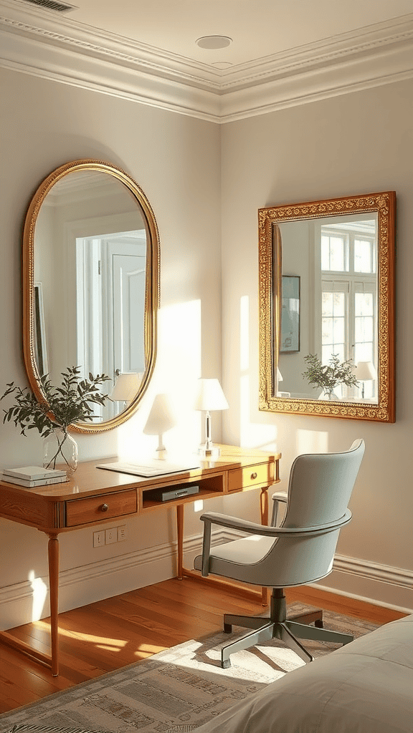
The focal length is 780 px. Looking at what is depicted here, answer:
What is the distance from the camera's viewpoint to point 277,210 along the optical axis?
4195mm

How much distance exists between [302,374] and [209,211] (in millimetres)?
1112

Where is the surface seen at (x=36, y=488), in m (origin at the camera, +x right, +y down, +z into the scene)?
(-0.70, 0.50, 3.19)

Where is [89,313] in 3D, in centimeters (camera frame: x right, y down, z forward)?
(-57, -26, 382)

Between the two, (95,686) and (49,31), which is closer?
(95,686)

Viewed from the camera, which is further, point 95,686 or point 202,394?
point 202,394

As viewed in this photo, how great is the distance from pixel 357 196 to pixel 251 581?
194 centimetres

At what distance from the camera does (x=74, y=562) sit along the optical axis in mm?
3850

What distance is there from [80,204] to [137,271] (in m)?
0.47

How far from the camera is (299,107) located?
412 cm

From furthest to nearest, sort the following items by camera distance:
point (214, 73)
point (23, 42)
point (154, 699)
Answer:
point (214, 73), point (23, 42), point (154, 699)

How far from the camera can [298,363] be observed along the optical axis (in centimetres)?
417

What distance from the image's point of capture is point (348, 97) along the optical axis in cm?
390

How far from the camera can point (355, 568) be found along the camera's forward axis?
156 inches

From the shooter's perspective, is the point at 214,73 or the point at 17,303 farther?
the point at 214,73

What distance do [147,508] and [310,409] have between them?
1.13 meters

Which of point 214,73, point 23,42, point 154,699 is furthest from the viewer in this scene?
point 214,73

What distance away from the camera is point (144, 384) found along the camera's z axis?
4.11m

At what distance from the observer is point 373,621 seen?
3643 millimetres

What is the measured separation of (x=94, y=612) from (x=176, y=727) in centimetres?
118

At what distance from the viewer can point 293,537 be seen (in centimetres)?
301

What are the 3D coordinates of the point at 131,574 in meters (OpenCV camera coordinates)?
(-0.40, 1.10, 4.12)

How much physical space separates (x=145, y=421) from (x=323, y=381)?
961mm
